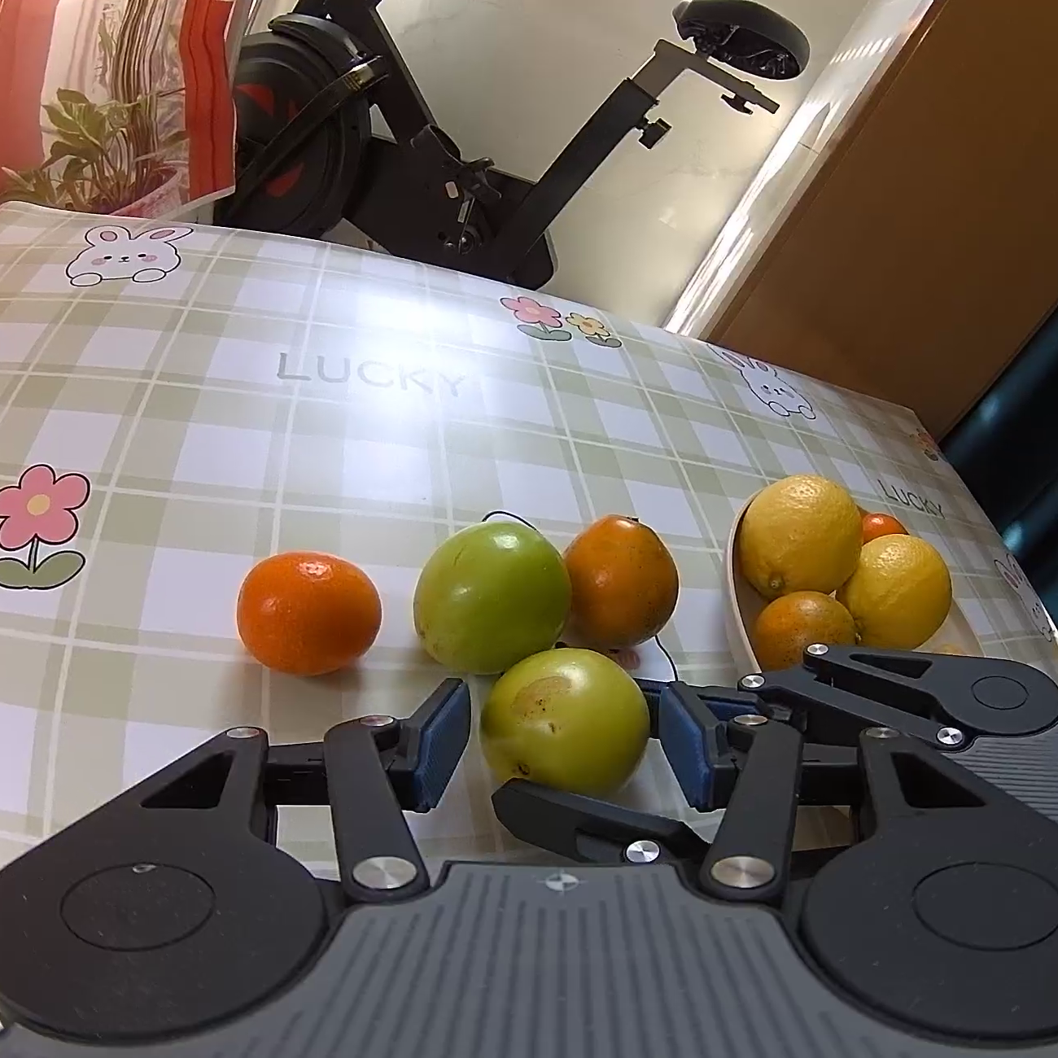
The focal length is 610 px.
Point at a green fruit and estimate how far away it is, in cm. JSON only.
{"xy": [491, 601], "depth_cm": 16.7}
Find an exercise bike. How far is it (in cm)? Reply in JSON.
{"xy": [311, 79], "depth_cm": 72.8}
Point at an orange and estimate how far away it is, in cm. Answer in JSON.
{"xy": [306, 608], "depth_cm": 14.9}
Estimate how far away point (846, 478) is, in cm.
39.9
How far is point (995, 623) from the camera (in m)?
0.369
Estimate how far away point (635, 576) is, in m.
0.195
